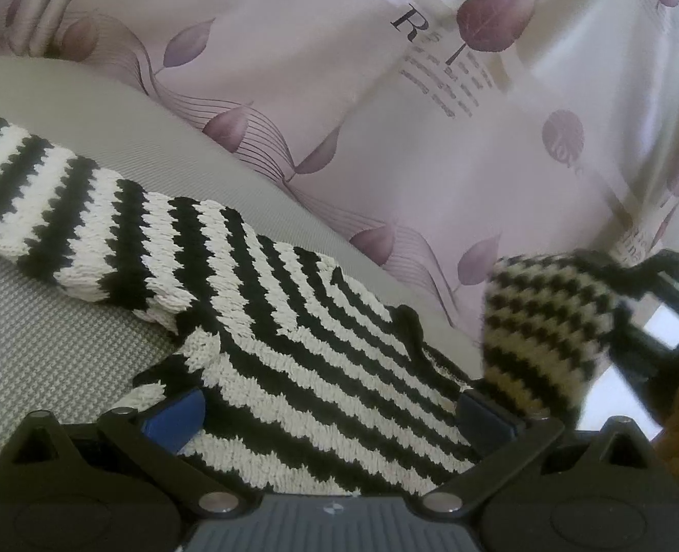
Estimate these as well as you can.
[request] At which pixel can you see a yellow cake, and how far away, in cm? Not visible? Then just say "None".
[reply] None
[request] Estimate the camera's range to the pale pink curtain at (388, 127). Not visible? Then just say "None".
[reply] 43.1 cm
[request] Which one is more distant from the lens: point (402, 89) or point (238, 244)?
[reply] point (402, 89)
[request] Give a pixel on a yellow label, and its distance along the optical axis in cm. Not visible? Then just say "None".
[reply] None
